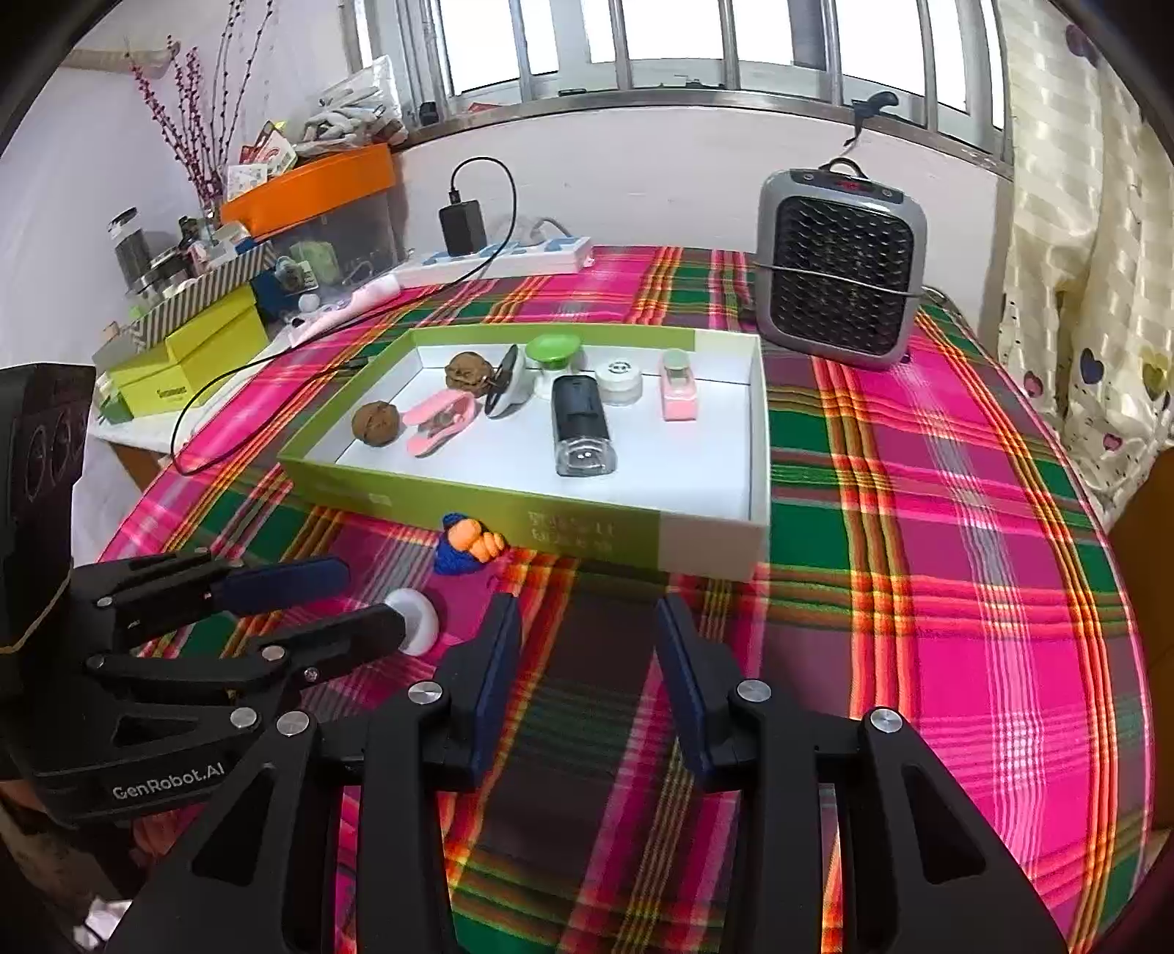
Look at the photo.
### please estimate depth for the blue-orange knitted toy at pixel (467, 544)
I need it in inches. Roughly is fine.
It's about 7 inches away.

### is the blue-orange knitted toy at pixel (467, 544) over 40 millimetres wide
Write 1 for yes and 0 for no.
0

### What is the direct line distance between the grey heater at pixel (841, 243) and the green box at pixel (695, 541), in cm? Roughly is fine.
Straight line: 22 centimetres.

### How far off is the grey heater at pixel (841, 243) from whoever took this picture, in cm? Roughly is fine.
I'd estimate 22 centimetres.

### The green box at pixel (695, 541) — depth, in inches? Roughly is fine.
The green box at pixel (695, 541) sits about 6 inches away.

